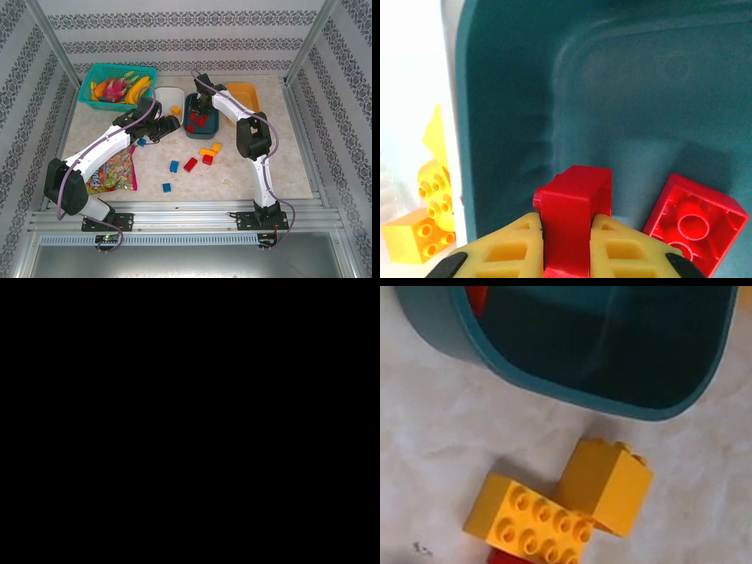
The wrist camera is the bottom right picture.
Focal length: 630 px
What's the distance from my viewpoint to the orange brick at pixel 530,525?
About 301 mm.
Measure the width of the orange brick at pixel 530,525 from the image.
Best guess: 31 mm.
